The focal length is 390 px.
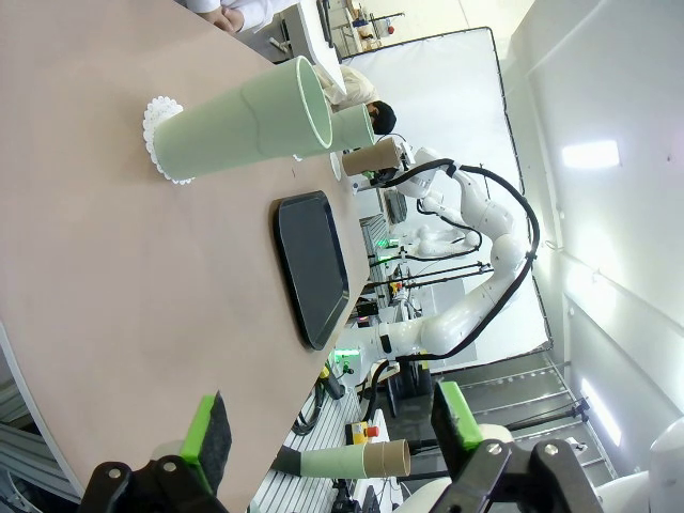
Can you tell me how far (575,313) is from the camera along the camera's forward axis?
3.719 m

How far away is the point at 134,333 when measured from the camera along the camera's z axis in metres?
0.269

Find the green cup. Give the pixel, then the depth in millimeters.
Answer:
(241, 120), 298 millimeters

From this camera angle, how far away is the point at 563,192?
3.488 m

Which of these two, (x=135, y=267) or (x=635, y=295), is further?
(x=635, y=295)

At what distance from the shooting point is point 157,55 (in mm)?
351

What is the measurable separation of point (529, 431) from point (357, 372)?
10.000 feet

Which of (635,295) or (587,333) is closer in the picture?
(635,295)

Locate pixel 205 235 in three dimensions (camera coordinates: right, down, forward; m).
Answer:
(-0.140, -0.031, 0.404)

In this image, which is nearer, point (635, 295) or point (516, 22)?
point (635, 295)

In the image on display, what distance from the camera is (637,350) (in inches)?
101.76

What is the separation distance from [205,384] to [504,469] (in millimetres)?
315

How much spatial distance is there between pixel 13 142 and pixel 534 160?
14.512 feet

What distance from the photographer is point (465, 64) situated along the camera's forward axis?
3.188m

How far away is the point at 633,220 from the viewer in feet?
8.051

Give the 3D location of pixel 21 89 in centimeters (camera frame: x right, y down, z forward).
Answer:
(-21.2, -11.9, 18.0)

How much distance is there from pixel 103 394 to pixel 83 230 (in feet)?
0.381

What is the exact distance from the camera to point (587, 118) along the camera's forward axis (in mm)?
2734
